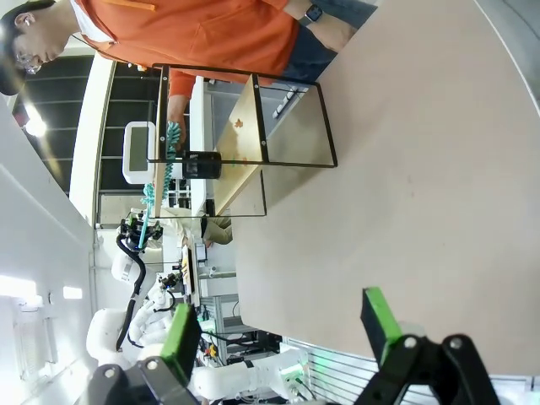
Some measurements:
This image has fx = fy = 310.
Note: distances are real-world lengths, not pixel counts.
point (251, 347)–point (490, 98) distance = 2923 mm.
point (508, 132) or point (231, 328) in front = Point (508, 132).
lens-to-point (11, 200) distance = 2112 mm.
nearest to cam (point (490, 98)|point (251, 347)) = Point (490, 98).
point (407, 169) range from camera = 423 mm.
